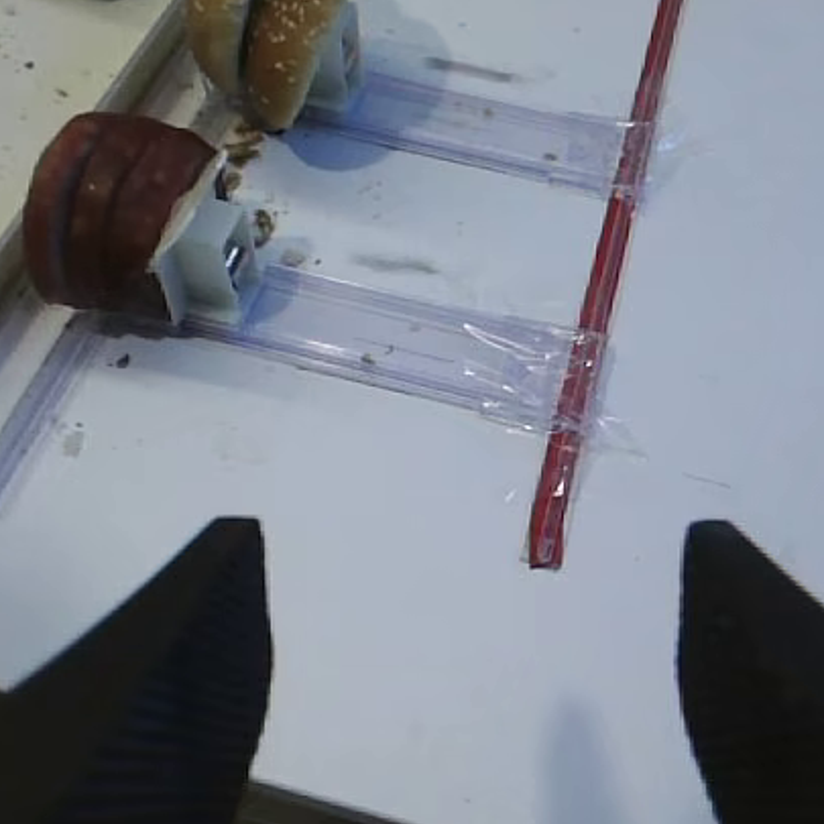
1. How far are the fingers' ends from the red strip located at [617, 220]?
Roughly 25.4 centimeters.
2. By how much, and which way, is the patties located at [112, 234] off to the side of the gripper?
Left: 10.1 centimeters.
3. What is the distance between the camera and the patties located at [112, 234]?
Roughly 28.0 centimeters.
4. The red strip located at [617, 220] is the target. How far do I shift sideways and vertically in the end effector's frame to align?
Right: 5.4 centimeters, then down: 3.1 centimeters.
